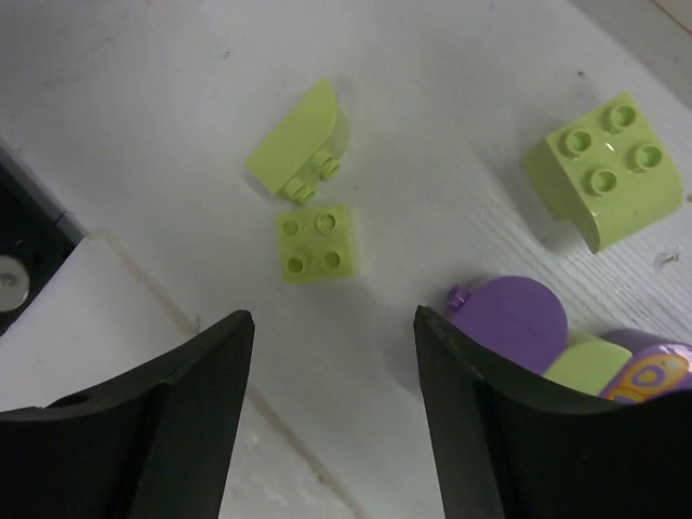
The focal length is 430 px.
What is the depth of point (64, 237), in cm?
21.7
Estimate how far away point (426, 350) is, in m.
0.130
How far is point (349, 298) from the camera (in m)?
0.199
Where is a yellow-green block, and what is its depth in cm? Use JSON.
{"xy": [298, 156], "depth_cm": 17.0}
